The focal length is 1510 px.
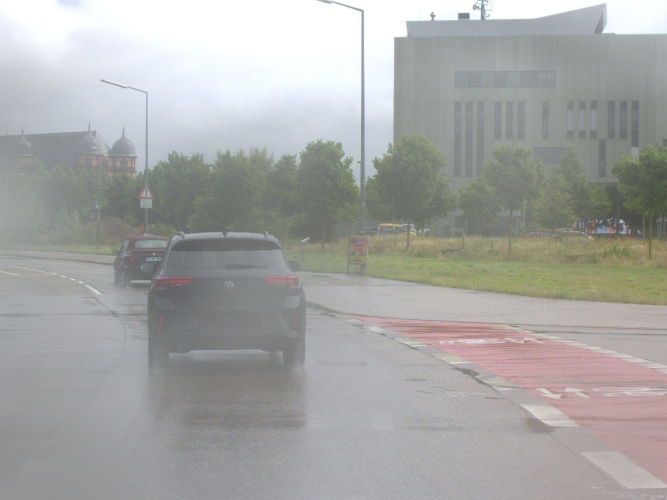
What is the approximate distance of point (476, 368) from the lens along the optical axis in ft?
56.1

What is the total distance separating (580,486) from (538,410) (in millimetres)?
3844

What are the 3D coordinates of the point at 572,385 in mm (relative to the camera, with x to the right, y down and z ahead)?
(2415, 1356, 15260)

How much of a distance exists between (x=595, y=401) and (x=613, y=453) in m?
3.22

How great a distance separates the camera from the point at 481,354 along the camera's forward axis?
19.2m

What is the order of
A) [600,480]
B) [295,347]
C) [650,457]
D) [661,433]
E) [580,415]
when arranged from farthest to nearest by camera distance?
[295,347] → [580,415] → [661,433] → [650,457] → [600,480]

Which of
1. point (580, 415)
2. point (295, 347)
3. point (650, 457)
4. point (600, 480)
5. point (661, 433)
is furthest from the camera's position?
point (295, 347)

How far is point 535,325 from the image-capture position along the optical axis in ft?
80.8

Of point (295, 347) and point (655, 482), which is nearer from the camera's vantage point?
point (655, 482)

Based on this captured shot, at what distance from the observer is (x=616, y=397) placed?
45.7 feet

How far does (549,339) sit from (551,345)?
1163mm

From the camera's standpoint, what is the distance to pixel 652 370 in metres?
16.3

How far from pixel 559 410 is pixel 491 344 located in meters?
7.77

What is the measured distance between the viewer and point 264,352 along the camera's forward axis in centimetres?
1603

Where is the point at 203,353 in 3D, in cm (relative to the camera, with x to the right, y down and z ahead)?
(-137, 108, 1588)

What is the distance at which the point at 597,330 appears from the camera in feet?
76.7

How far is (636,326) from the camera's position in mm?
23268

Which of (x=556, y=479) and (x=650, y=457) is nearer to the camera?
(x=556, y=479)

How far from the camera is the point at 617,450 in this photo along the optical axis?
10466 mm

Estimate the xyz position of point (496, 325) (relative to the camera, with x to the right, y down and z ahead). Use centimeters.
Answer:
(268, 123, 2488)

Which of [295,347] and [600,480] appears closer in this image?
[600,480]

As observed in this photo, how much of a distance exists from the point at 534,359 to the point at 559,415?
17.9ft

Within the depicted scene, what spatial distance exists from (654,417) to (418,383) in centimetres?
347
